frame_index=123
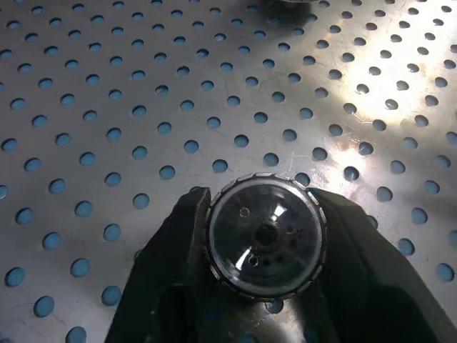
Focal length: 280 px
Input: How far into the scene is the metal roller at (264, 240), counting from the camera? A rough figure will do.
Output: approximately 88 millimetres
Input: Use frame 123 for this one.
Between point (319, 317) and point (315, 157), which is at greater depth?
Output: point (315, 157)
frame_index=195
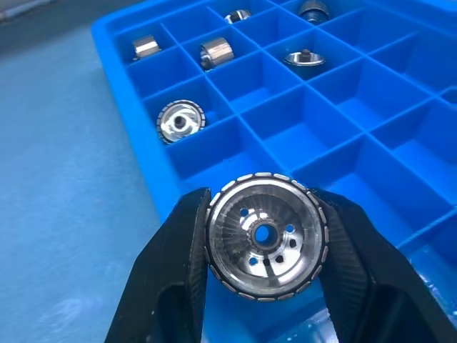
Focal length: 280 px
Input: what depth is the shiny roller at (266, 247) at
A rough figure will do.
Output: approximately 83 millimetres
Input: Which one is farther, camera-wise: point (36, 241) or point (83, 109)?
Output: point (83, 109)
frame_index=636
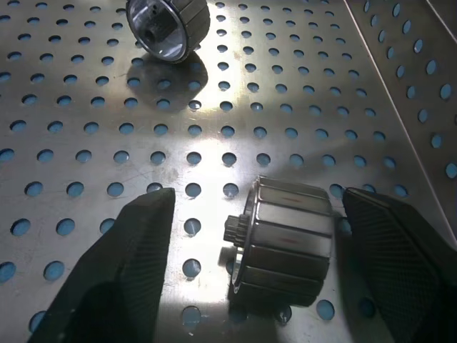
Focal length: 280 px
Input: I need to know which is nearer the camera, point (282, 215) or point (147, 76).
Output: point (282, 215)
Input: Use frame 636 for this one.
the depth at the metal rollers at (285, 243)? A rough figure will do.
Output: approximately 77 millimetres
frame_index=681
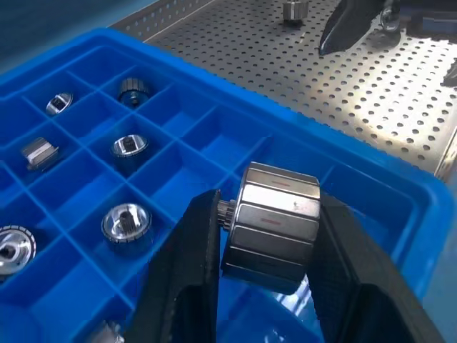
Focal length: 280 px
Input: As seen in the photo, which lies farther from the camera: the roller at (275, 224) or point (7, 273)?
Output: point (7, 273)
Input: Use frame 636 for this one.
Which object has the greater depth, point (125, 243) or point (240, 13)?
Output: point (240, 13)
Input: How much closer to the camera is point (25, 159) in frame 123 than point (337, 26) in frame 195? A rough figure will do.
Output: 115 millimetres
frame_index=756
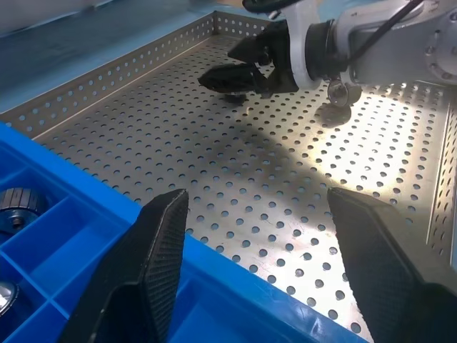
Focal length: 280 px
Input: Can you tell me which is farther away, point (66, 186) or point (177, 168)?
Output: point (177, 168)
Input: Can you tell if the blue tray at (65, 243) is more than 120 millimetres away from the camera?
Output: yes
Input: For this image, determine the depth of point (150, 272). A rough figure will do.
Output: approximately 65 millimetres
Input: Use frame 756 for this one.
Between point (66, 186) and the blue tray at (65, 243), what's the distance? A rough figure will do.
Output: approximately 47 millimetres
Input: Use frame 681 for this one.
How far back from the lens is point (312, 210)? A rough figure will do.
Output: approximately 76 millimetres
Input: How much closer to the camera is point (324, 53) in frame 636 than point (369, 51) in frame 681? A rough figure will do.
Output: 192 millimetres
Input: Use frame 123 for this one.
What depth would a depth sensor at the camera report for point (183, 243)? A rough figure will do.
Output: approximately 72 millimetres
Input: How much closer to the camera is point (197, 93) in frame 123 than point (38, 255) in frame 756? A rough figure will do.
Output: 60 millimetres
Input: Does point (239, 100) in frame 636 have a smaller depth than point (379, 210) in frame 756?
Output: no
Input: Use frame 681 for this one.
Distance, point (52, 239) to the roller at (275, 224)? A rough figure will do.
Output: approximately 198 millimetres
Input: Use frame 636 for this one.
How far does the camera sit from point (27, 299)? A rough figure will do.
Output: approximately 87 millimetres
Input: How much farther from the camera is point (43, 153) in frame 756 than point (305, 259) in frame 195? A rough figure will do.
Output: 136 millimetres
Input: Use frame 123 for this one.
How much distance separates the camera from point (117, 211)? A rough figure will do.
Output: approximately 110 millimetres
